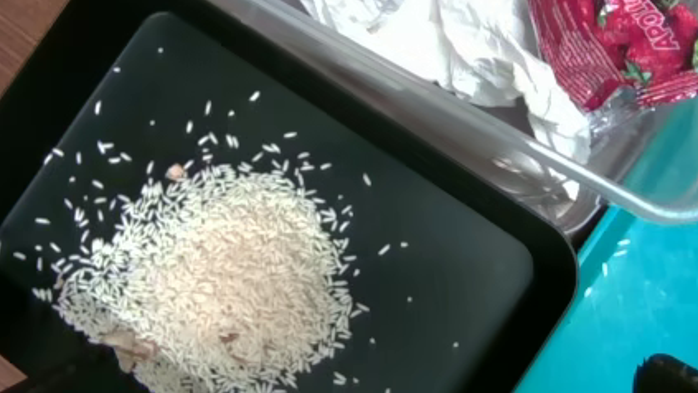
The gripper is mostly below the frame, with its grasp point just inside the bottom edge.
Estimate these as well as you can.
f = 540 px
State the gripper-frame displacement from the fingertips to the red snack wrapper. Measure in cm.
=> right: 9.5 / up: 3.3 / forward: 14.3
